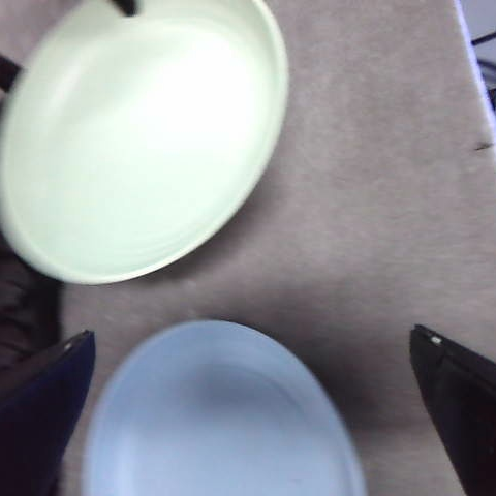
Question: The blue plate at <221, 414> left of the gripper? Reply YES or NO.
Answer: YES

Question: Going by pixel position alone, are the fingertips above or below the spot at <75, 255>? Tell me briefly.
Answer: The fingertips appear below the spot at <75, 255> in the photo.

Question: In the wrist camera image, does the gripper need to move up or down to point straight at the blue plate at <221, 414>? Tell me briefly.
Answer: Go down to aim at the blue plate at <221, 414>.

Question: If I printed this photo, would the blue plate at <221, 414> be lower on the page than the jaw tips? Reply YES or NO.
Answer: YES.

